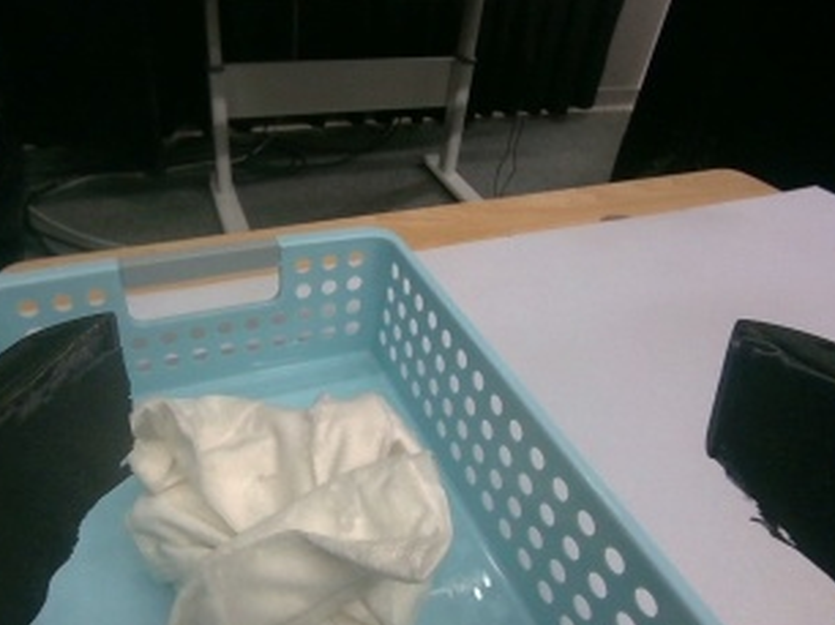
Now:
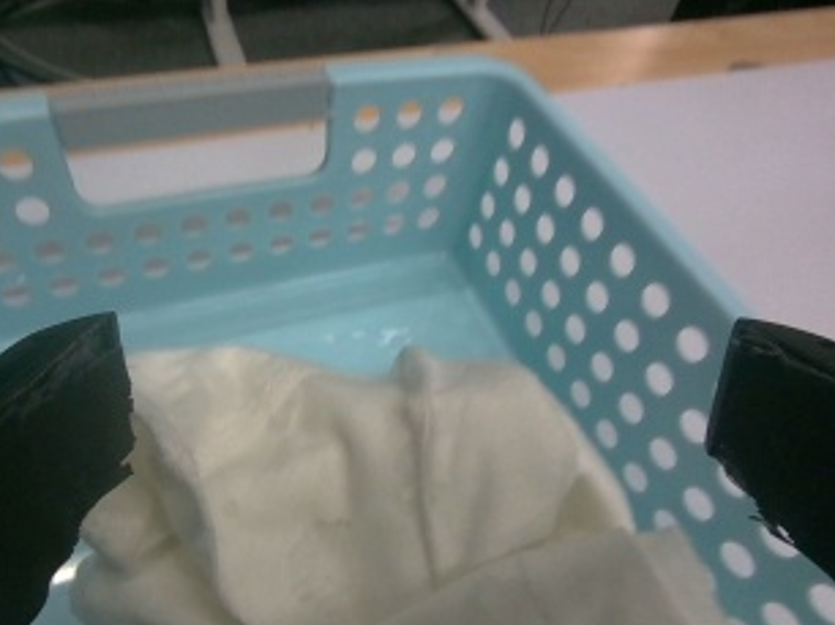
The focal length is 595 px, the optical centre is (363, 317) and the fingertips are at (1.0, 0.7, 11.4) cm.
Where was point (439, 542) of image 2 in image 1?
[318, 472]
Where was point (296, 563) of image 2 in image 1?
[246, 495]
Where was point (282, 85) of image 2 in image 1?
[249, 249]
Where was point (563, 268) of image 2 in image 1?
[424, 350]
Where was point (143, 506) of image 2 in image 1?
[165, 459]
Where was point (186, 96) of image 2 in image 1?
[194, 257]
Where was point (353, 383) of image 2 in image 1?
[283, 407]
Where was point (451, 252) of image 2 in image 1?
[371, 350]
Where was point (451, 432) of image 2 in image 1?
[328, 419]
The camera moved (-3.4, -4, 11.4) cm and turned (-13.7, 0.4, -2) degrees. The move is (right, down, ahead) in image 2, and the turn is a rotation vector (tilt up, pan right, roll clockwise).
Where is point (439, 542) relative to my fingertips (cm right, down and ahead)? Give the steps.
Match in image 1: (318, 472)
Lens distortion: small
Without the rotation = (318, 472) rotated by (13.7, -0.4, 2) degrees = (313, 325)
Parallax in y = 325 - 542 = -217 px
Pixels from centre = 325 - 317 = 8 px
Depth = (focal length · move down - pixels from centre · move ahead) / parallax = (595 · (-4) - 8 · 11.4) / (-217) = (-2380 - 91.2) / (-217) = -2471.2 / (-217) = 11.4 cm
Right of the camera = (x - centre x) · depth / focal length = (439 - 363) · 11.4 / 595 = 1.5 cm
Down from the camera = (y - centre y) · depth / focal length = (542 - 317) · 11.4 / 595 = 4.3 cm
From the fingertips = (right, down, depth) - fingertips = (1.5, 4.3, 11.4) - (1.0, 0.7, 11.4) = (0.5, 3.6, 0.0) cm
Between the fingers? no
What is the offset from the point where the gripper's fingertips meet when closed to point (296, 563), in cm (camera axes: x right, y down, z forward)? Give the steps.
Match in image 1: (246, 495)
Lens distortion: small
Without the rotation = (246, 495) rotated by (13.7, -0.4, 2) degrees = (243, 344)
Parallax in y = 344 - 563 = -219 px
Pixels from centre = 344 - 317 = 27 px
Depth = (focal length · move down - pixels from centre · move ahead) / parallax = (595 · (-4) - 27 · 11.4) / (-219) = (-2380 - 307.8) / (-219) = -2687.8 / (-219) = 12.3 cm
Right of the camera = (x - centre x) · depth / focal length = (296 - 363) · 12.3 / 595 = -1.4 cm
Down from the camera = (y - centre y) · depth / focal length = (563 - 317) · 12.3 / 595 = 5.1 cm
From the fingertips = (right, down, depth) - fingertips = (-1.4, 5.1, 12.3) - (1.0, 0.7, 11.4) = (-2.4, 4.4, 0.9) cm
Between the fingers? no
